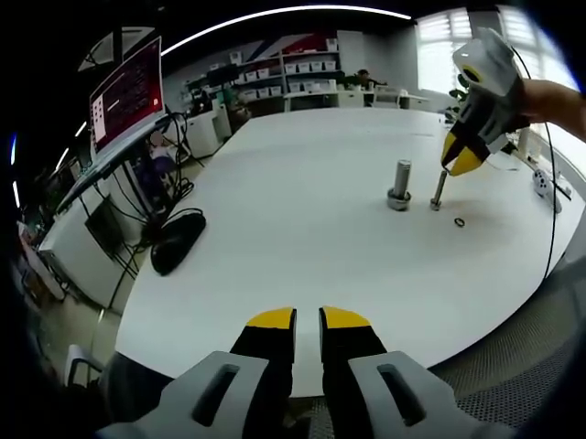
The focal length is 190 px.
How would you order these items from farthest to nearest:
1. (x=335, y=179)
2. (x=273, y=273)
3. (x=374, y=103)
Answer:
(x=374, y=103) > (x=335, y=179) > (x=273, y=273)

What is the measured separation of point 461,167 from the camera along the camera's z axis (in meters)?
0.173

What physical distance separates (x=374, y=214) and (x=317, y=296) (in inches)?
5.44

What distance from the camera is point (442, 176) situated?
210mm

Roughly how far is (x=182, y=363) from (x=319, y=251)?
196 mm

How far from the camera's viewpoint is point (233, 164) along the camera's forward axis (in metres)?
0.459

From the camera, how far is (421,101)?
2.306 meters

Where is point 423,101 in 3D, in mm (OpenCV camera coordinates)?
(2008, -2014, 2313)

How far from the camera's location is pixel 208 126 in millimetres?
2966

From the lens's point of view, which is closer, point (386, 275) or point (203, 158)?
point (386, 275)

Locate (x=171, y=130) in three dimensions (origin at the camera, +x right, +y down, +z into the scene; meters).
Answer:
(-1.515, -1.056, 1.661)

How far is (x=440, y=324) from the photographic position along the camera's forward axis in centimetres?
12.6

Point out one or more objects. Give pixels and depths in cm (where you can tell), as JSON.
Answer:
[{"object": "small dark washer", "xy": [459, 221], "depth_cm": 21.5}, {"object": "monitor", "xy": [128, 91]}, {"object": "white table", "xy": [302, 219], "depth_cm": 26.0}, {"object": "thin threaded stud", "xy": [439, 190], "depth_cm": 22.8}]

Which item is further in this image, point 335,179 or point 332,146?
point 332,146

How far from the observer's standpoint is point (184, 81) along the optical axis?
3.406 meters

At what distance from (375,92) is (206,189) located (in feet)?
10.381

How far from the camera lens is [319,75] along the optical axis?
12.718 feet

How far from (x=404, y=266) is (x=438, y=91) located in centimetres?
459.5
